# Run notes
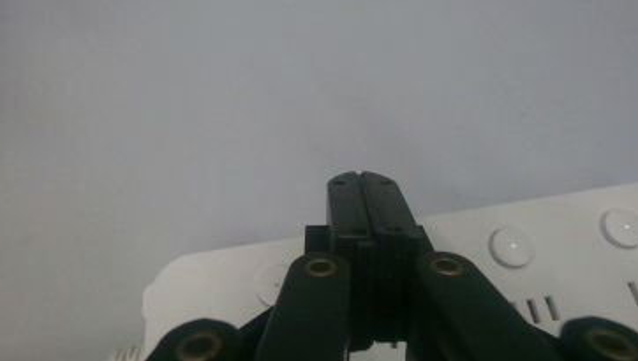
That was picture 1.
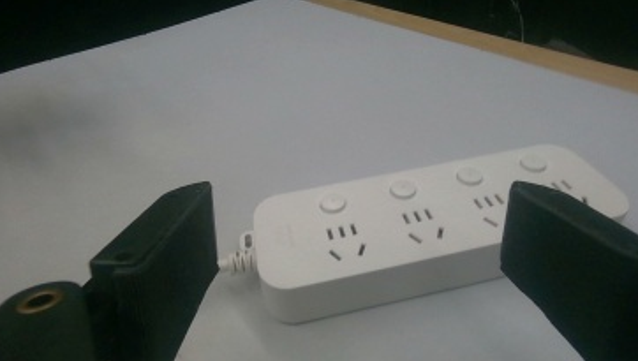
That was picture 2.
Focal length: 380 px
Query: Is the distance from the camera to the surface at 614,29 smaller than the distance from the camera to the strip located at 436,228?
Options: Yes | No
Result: No
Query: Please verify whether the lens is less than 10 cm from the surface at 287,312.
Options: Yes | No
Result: No
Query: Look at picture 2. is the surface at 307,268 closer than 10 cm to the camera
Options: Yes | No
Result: No
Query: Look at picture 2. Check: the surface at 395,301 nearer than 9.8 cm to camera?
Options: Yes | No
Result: No
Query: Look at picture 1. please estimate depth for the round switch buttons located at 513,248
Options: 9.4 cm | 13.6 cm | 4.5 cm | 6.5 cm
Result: 13.6 cm
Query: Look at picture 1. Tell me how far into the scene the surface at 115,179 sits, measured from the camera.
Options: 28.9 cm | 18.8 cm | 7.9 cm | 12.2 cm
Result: 18.8 cm
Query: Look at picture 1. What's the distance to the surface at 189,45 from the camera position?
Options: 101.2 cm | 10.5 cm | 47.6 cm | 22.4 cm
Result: 22.4 cm
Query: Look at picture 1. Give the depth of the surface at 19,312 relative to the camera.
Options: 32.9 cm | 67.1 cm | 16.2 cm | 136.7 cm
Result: 16.2 cm
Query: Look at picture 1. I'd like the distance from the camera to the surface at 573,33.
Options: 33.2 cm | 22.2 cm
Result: 22.2 cm
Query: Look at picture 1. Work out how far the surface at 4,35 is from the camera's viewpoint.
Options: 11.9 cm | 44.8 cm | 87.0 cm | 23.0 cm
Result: 23.0 cm
